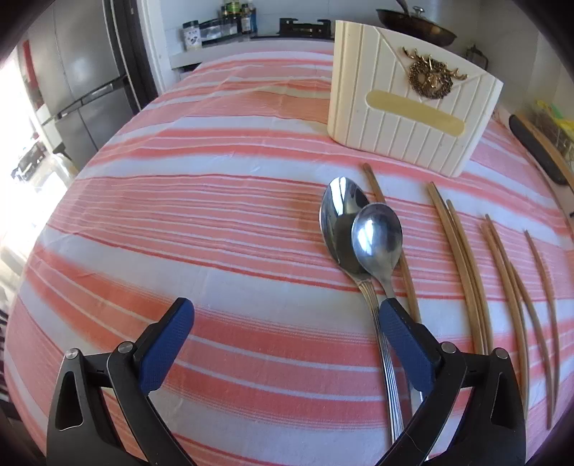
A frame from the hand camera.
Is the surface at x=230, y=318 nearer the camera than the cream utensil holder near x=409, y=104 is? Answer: Yes
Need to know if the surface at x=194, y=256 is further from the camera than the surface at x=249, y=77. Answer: No
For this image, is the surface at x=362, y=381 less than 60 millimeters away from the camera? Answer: No
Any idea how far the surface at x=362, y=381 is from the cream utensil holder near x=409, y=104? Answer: Approx. 203 millimeters
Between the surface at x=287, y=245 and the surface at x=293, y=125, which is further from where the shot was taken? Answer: The surface at x=293, y=125
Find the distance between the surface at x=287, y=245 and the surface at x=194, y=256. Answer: Approx. 62 millimeters
